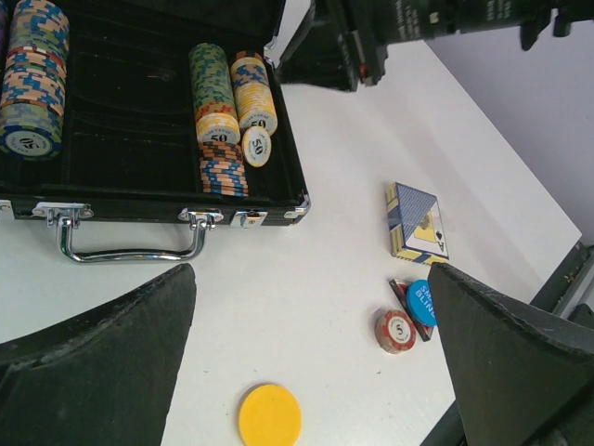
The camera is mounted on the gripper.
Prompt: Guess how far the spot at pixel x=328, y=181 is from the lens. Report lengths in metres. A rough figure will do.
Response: 0.45 m

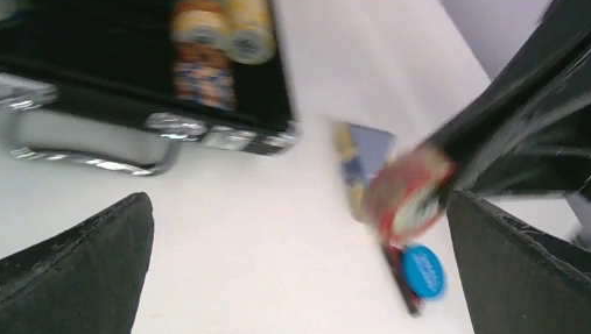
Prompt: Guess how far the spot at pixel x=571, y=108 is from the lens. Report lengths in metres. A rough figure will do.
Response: 0.18 m

